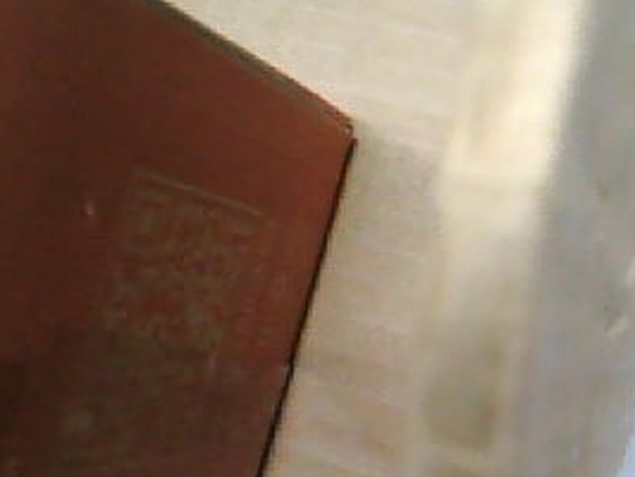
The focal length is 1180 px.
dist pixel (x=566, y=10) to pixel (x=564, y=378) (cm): 3
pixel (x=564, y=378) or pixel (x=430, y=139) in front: pixel (x=564, y=378)
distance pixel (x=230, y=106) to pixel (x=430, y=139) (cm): 5
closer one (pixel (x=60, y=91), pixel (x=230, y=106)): pixel (x=60, y=91)
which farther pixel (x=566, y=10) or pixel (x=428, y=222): pixel (x=428, y=222)
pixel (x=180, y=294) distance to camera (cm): 26
